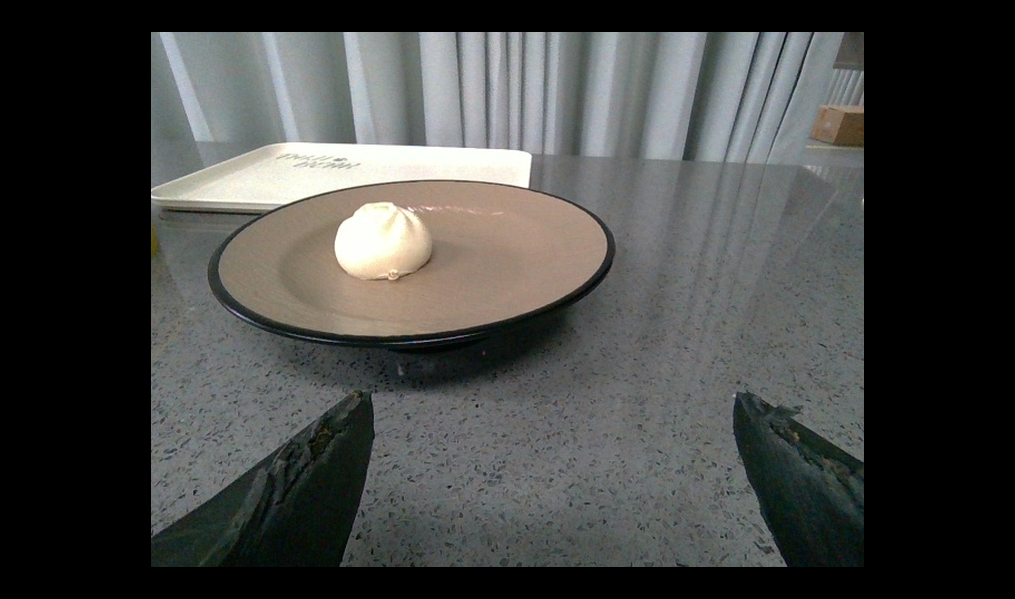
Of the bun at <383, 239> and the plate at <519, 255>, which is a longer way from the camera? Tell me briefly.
the plate
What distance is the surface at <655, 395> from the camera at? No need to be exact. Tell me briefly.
The camera is 21 cm from the surface at <655, 395>.
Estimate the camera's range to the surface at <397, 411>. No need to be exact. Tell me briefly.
Around 20 cm.
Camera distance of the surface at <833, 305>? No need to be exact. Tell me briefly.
Roughly 29 cm from the viewpoint.
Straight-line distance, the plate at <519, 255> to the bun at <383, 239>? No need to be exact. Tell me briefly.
9 cm
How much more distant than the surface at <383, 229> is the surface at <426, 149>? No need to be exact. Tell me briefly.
Something like 38 cm.
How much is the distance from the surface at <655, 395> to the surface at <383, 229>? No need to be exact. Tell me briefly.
The distance is about 17 cm.
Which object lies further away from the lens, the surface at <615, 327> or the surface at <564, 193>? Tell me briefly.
The surface at <564, 193> sits farther back.
